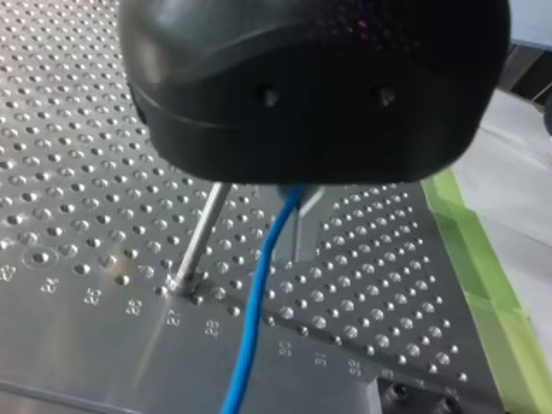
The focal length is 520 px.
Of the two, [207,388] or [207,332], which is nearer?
[207,388]

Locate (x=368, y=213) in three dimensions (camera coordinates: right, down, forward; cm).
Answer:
(7.0, 0.5, 40.4)

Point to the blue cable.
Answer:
(257, 290)

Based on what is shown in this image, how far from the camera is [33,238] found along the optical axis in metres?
0.26

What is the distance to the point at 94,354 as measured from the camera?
0.23 metres

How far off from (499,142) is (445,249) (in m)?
0.33

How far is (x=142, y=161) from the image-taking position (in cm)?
34.3

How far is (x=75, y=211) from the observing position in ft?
0.94

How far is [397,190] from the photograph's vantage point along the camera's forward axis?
449 mm

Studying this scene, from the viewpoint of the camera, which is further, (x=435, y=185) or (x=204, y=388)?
(x=435, y=185)

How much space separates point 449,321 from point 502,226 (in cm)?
17.6

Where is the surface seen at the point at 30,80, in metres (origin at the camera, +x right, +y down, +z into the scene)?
(-0.172, -0.089, 0.364)

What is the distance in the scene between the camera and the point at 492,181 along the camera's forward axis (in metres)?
0.56

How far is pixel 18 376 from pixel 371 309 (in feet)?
0.65

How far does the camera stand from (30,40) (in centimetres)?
40.5

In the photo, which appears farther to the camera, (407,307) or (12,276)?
(407,307)

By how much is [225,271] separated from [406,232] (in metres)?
0.17

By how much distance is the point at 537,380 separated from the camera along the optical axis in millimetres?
330

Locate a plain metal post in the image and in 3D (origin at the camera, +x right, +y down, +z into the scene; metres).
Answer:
[199,237], at (-0.038, 0.015, 0.254)
